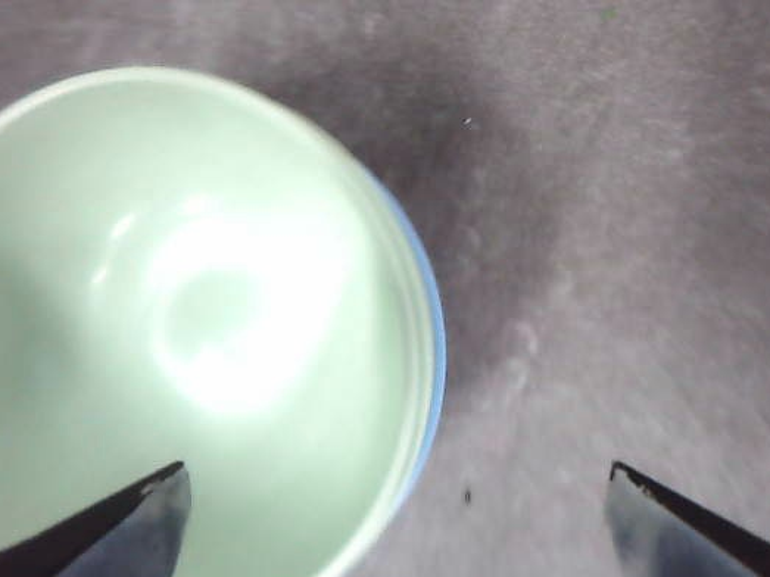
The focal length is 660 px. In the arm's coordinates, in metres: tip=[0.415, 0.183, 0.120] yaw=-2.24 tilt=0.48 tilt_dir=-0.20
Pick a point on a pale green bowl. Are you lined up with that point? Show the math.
Pale green bowl: at (168, 275)
Where the gripper would land: (423, 464)
Error right in the image: about -0.097 m
Error up in the image: about 0.055 m
Image right, in the arm's axes = (cos(yaw), sin(yaw)) = (cos(-2.24), sin(-2.24)) = (-0.620, -0.784)
Image up, in the arm's axes = (-sin(yaw), cos(yaw)) = (0.784, -0.620)
Move = error right * image right + error up * image up = -0.097 * (-0.620, -0.784) + 0.055 * (0.784, -0.620) = (0.103, 0.042) m
Goal = tip + move = (0.415, 0.183) + (0.103, 0.042) = (0.518, 0.225) m
Distance to move = sqrt(0.103^2 + 0.042^2) = 0.111 m
Lined up (within 0.02 m)? 0.111 >= 0.02, so no
